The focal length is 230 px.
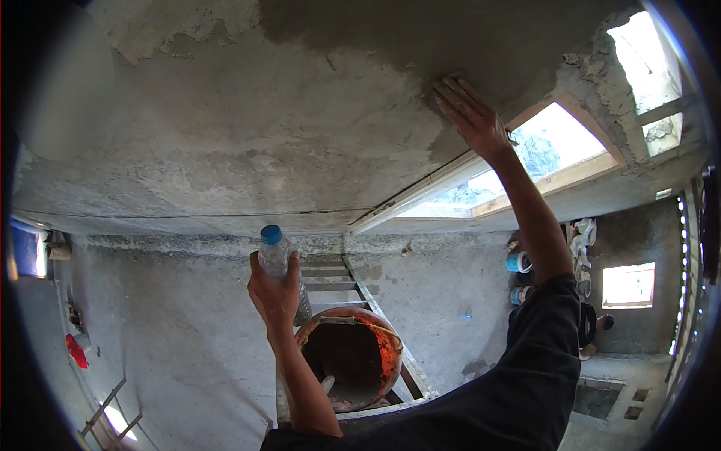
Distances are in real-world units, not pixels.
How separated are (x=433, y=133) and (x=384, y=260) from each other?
1973 millimetres

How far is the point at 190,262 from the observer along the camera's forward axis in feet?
5.722

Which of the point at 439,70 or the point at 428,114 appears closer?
the point at 439,70

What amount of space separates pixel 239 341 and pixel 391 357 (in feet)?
6.167

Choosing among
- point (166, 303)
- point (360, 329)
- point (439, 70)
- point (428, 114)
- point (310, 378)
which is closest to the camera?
point (439, 70)

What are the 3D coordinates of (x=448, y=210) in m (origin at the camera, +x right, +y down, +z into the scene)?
(0.549, -0.093, 1.443)

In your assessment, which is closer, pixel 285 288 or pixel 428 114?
pixel 285 288

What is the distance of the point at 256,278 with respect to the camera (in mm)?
322

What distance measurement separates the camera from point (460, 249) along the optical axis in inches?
101.60

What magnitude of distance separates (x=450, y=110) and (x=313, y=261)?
2.039m

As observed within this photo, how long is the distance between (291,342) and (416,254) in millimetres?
2216

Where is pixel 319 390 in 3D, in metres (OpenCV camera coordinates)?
(-0.072, 0.267, 0.300)

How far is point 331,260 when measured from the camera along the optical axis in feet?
7.259

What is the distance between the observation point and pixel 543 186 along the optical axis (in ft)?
2.919

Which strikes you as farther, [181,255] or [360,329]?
[181,255]

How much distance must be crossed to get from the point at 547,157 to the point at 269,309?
353.7 centimetres

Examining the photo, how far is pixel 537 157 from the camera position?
225.2cm

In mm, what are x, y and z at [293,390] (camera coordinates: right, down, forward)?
(-110, 256, 278)

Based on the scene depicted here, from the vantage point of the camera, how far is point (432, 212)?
4.591 feet

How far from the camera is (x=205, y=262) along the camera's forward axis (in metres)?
1.816

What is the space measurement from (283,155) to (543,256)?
0.578 meters

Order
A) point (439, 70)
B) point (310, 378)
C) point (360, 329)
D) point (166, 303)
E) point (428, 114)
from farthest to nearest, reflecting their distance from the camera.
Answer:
point (166, 303) → point (360, 329) → point (428, 114) → point (310, 378) → point (439, 70)

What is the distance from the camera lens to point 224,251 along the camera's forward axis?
6.160ft
